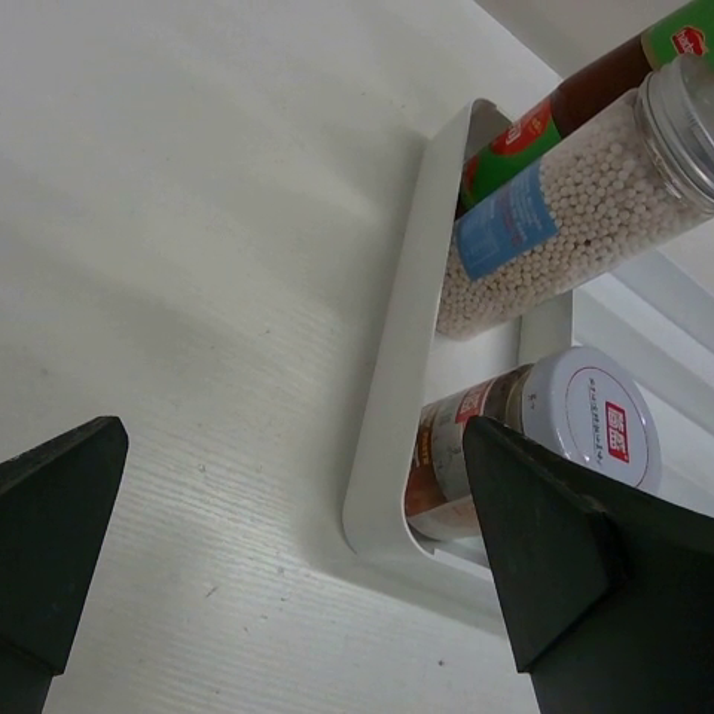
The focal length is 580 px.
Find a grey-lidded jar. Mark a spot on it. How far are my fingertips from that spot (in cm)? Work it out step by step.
Where the fingertips would meet: pixel (291, 430), depth ≈ 14.9 cm
Grey-lidded jar: pixel (673, 155), depth ≈ 20.0 cm
Forward = object depth − fingertip depth = 20.0 − 14.9 = 5.1 cm
Right of the fingertips ≈ 13.1 cm
Down from the fingertips ≈ -9.0 cm
Total distance = √(forward² + right² + down²) = √(5.1² + 13.1² + (-9.0)²) = 16.7 cm
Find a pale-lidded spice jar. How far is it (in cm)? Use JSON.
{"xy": [574, 400], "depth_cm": 19.7}
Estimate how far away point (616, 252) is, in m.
0.24
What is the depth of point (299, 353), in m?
0.27
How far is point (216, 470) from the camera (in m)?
0.23
